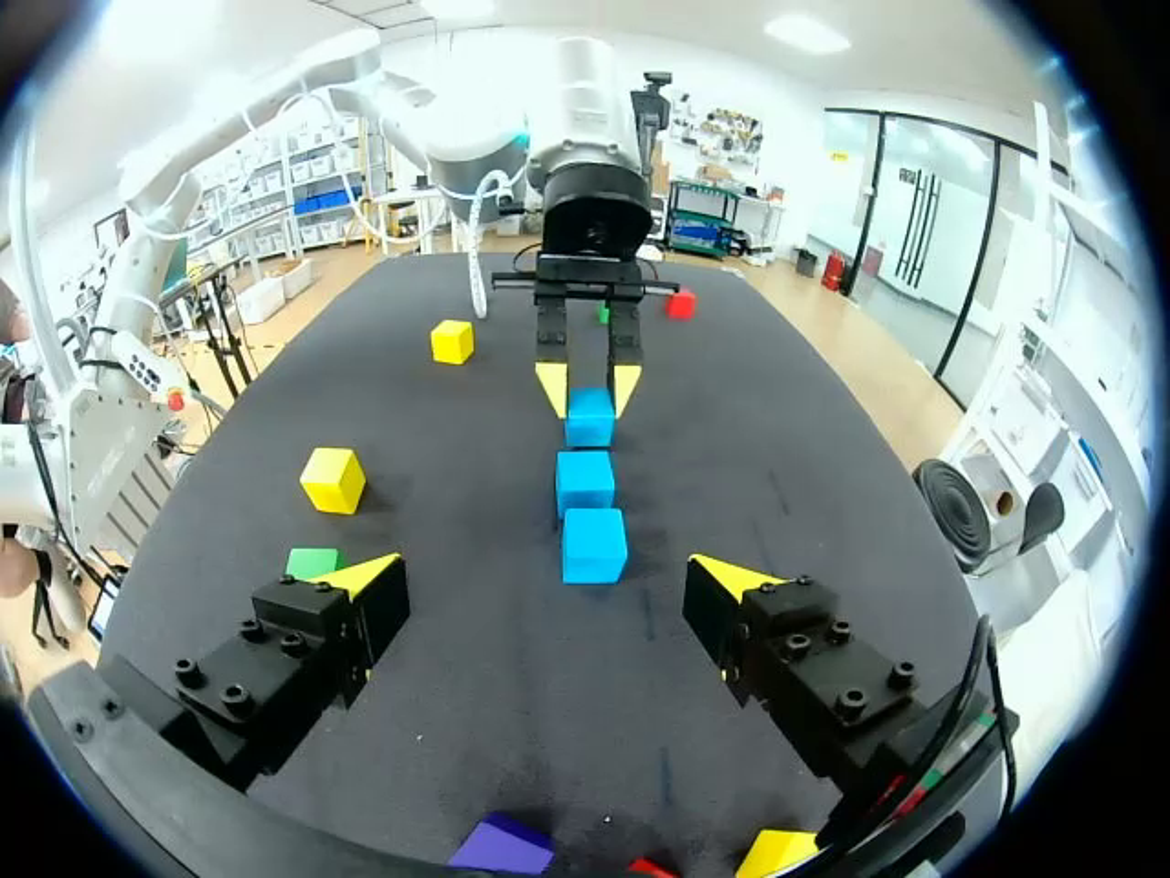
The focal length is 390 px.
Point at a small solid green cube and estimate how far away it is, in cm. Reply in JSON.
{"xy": [306, 562], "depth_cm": 15.5}
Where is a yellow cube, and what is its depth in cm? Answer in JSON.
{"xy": [331, 480], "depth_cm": 19.9}
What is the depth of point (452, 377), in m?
0.336
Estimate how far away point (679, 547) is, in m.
0.213
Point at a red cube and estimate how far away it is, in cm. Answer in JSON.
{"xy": [680, 306], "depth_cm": 45.1}
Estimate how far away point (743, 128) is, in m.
3.041
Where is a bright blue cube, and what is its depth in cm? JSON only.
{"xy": [595, 553], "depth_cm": 18.0}
